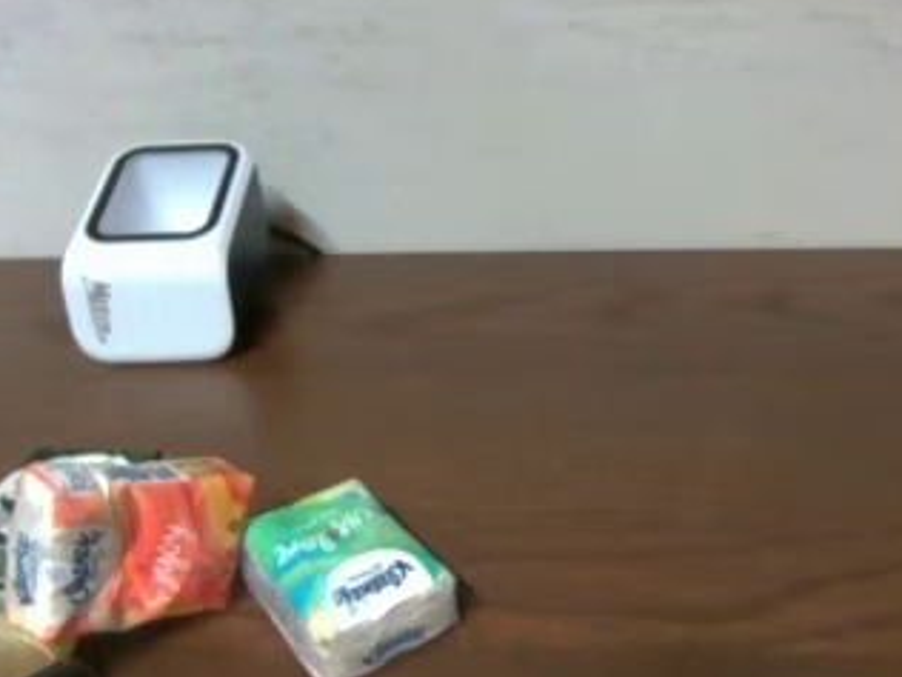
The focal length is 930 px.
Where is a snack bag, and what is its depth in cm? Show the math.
Location: (121, 527)
Endpoints: (126, 465), (129, 628)
Size in the image = √((129 − 126)² + (628 − 465)²) = 163 px
True size ≈ 5.8 cm
Depth = focal length × true size ÷ size in the image = 930 × 5.8 ÷ 163 = 33.1 cm
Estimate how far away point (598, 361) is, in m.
0.490
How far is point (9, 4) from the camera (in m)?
0.554
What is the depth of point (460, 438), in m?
0.435
